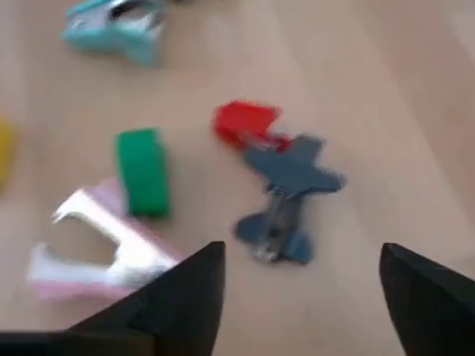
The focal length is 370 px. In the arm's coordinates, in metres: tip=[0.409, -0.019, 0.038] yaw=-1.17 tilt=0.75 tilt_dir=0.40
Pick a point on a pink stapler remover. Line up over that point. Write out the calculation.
Pink stapler remover: pixel (63, 278)
Where the gripper would land: (297, 286)
Offset right in the picture ~ -0.091 m
Offset up in the picture ~ 0.001 m
Picture right, in the arm's axes = (cos(yaw), sin(yaw)) = (cos(-1.17), sin(-1.17)) = (0.390, -0.921)
Picture up, in the arm's axes = (-sin(yaw), cos(yaw)) = (0.921, 0.390)
Move = offset right * picture right + offset up * picture up = -0.091 * (0.390, -0.921) + 0.001 * (0.921, 0.390) = (-0.035, 0.084) m
Target = tip + move = (0.409, -0.019) + (-0.035, 0.084) = (0.374, 0.065) m
Distance to move = sqrt((-0.035)**2 + 0.084**2) = 0.091 m
Lined up before moving (within 0.02 m)? 0.091 >= 0.02, so no
